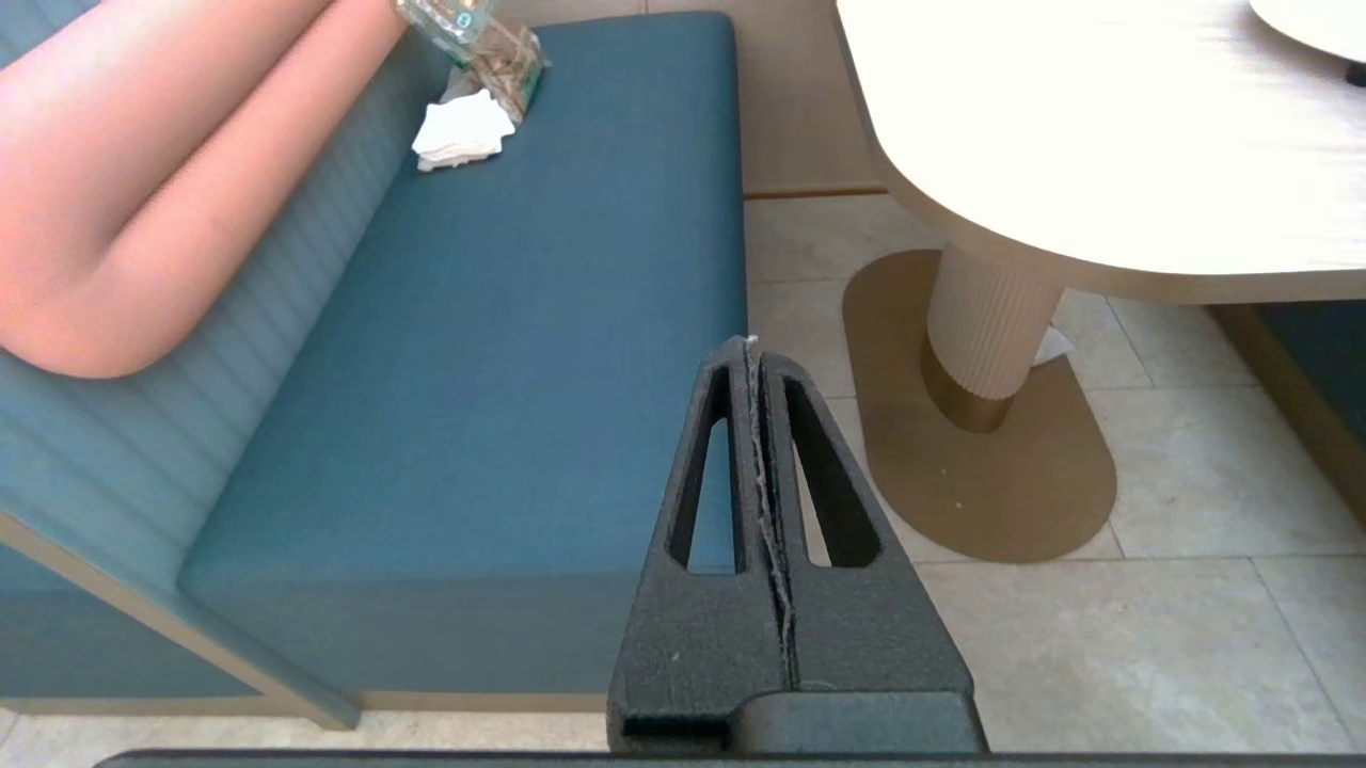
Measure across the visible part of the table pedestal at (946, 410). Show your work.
Actual size ≈ 39.8 cm
Edges: (863, 426), (1080, 387)
Size in the image = sqrt((1080 - 863)^2 + (426 - 387)^2) = 220 px
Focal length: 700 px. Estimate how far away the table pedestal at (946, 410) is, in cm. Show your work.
Distance = focal length * actual size / size in the image = 700 * 39.8 / 220 = 126.6 cm
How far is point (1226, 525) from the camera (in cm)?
105.5
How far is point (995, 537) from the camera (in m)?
1.065
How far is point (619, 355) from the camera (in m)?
0.735
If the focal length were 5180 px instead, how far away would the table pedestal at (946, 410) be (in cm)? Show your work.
Distance = focal length * actual size / size in the image = 5180 * 39.8 / 220 = 937.1 cm
